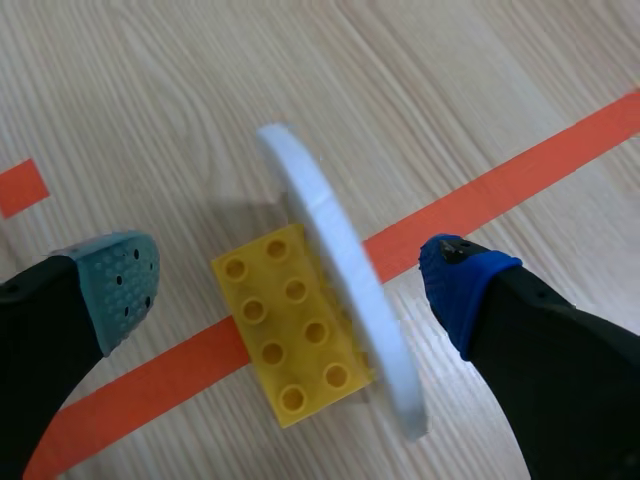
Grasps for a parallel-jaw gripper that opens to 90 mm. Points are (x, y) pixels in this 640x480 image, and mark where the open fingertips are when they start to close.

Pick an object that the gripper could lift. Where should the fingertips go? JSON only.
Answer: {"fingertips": [[279, 262], [370, 228]]}

